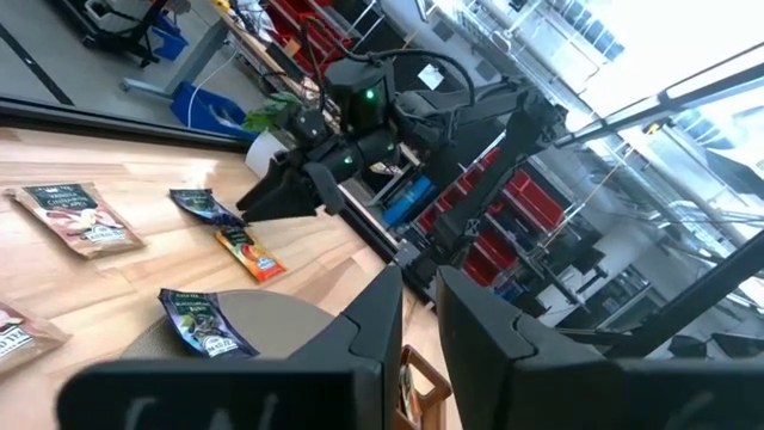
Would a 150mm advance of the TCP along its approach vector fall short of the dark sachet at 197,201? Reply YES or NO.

YES

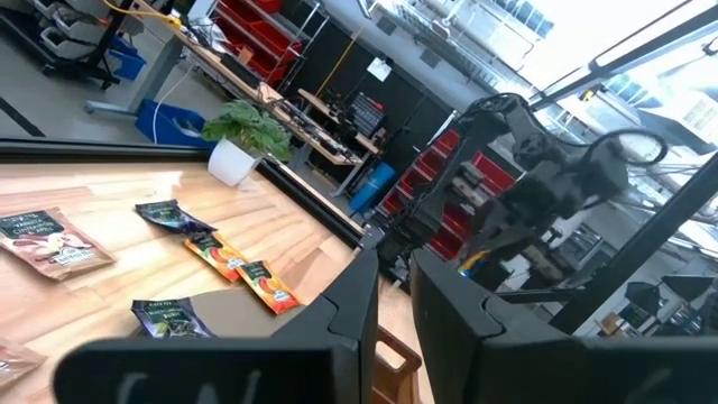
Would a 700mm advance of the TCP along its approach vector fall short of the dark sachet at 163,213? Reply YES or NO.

NO

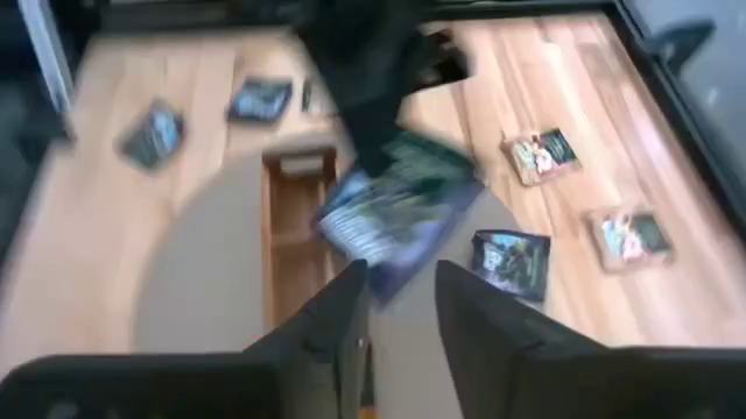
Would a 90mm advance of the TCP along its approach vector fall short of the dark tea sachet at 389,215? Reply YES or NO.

NO

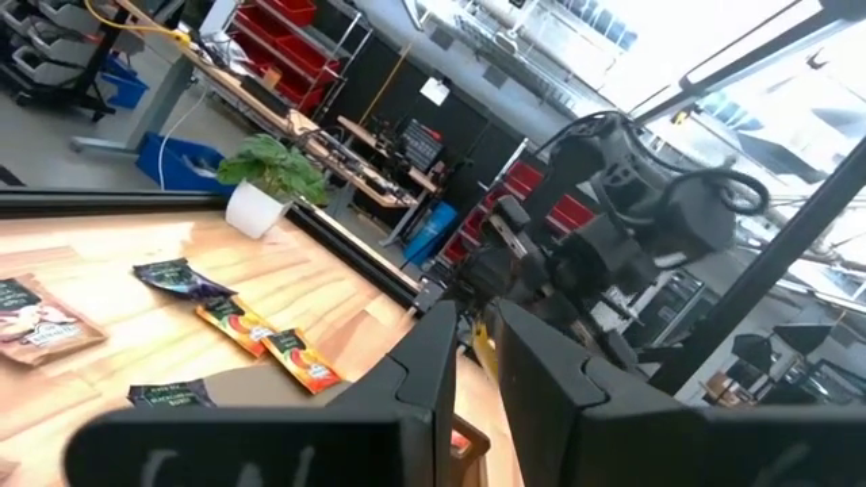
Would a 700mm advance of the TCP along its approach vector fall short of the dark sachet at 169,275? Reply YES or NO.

NO

